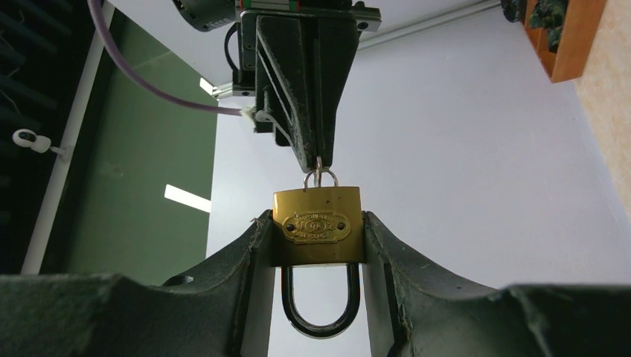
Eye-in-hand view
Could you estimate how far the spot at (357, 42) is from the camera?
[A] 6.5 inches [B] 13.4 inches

A

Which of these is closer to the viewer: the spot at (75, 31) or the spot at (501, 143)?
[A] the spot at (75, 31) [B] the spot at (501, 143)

B

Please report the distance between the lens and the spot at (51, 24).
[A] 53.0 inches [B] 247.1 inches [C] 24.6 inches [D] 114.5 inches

D

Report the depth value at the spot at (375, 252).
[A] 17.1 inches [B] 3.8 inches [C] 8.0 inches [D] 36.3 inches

B

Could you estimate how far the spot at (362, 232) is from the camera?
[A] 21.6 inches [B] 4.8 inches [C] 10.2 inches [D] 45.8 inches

B

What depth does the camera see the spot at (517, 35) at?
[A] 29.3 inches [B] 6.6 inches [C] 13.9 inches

A

